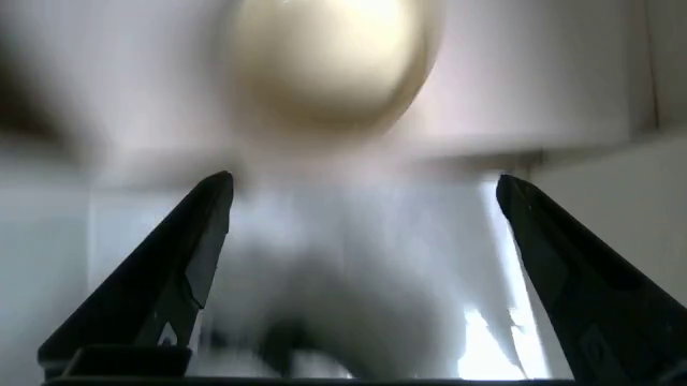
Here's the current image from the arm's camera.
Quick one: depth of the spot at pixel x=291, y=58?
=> Looks like 11.0 in.
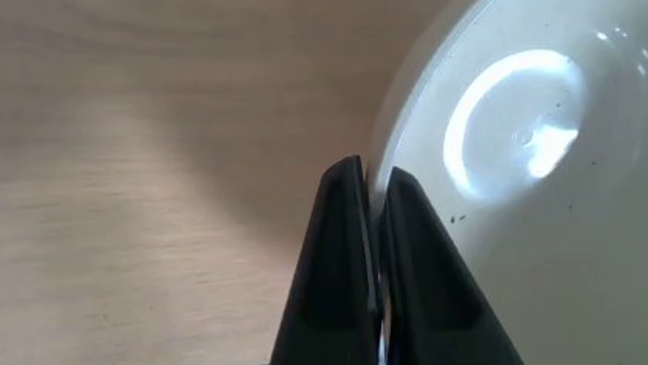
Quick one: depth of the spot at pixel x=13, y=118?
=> Looks like 5.1 in.
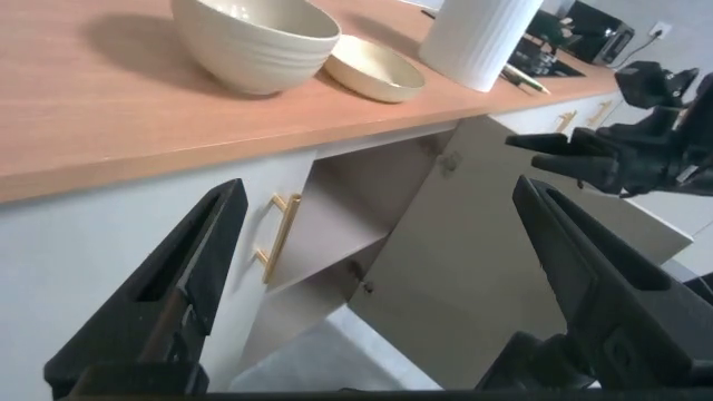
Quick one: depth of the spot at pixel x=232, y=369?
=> Looks like 26.3 in.
